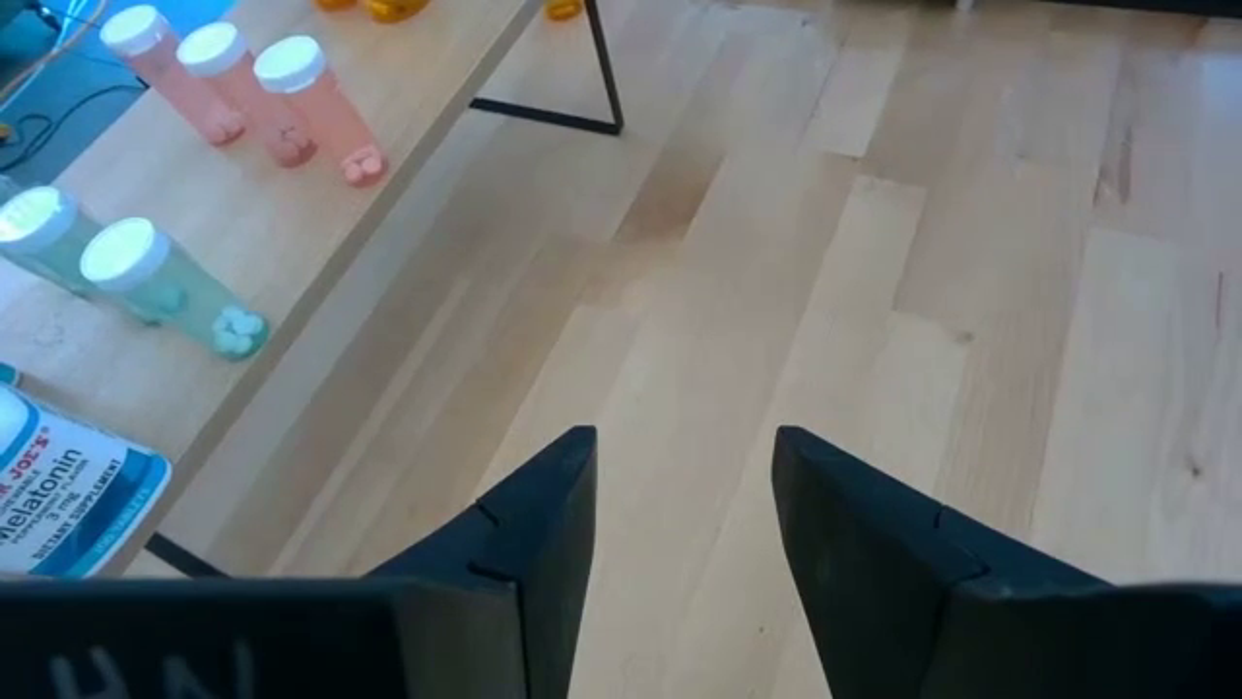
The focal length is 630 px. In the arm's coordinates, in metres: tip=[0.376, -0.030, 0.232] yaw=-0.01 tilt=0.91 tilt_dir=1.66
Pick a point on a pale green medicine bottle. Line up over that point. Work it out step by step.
Pale green medicine bottle: at (140, 268)
Going straight down, the gripper lands at: (708, 646)
Error right in the picture: about -0.178 m
Error up in the picture: about 0.091 m
Picture right, in the arm's axes = (cos(yaw), sin(yaw)) = (cos(-0.01), sin(-0.01)) = (1.000, -0.010)
Picture up, in the arm's axes = (-sin(yaw), cos(yaw)) = (0.010, 1.000)
Move = error right * picture right + error up * picture up = -0.178 * (1.000, -0.010) + 0.091 * (0.010, 1.000) = (-0.177, 0.093) m
Target = tip + move = (0.376, -0.030) + (-0.177, 0.093) = (0.199, 0.063) m
Length of the move = sqrt((-0.177)^2 + 0.093^2) = 0.200 m
Lined up to begin with (within 0.02 m)? 0.200 >= 0.02, so no
